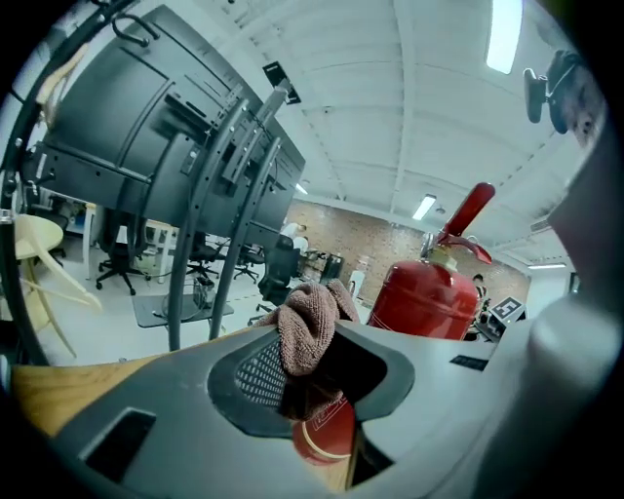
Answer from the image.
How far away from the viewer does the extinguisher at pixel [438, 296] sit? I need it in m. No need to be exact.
0.1 m
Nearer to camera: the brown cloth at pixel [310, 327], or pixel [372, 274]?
the brown cloth at pixel [310, 327]
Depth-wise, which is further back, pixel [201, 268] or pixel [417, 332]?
pixel [201, 268]
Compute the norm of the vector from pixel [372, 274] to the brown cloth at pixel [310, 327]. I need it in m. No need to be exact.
4.1 m
